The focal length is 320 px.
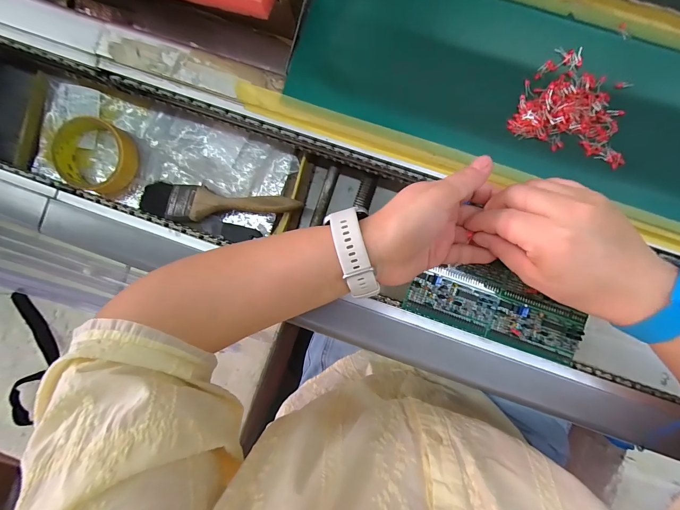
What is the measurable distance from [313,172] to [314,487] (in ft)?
1.085

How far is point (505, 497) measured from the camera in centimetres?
22.6

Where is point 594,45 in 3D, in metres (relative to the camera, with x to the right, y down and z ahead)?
(0.238, -0.196, 0.299)

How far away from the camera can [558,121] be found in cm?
29.3

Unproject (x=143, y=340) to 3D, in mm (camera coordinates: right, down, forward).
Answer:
(-136, 59, 221)

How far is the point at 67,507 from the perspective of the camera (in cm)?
15.4

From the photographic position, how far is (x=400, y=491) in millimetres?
220

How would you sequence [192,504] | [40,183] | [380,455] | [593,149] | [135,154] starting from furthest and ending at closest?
[135,154], [40,183], [593,149], [380,455], [192,504]

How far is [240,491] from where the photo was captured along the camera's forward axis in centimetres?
20.0

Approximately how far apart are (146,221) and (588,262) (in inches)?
14.59

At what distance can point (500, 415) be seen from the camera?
0.426m

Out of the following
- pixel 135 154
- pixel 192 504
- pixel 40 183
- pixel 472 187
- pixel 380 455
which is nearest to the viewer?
pixel 192 504

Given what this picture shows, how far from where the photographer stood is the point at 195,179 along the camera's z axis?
1.344 feet

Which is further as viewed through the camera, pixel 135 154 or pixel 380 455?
pixel 135 154

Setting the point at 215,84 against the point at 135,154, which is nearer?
the point at 215,84

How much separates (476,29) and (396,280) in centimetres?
25.1

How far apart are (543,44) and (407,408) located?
364mm

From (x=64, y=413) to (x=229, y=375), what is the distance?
36.6 cm

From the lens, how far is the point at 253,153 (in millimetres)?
392

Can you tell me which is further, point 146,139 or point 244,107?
point 146,139

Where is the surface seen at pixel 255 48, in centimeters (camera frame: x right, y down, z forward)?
(-10.4, -25.6, 39.5)

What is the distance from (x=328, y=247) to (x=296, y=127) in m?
0.155

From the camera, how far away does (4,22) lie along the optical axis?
32.4 cm
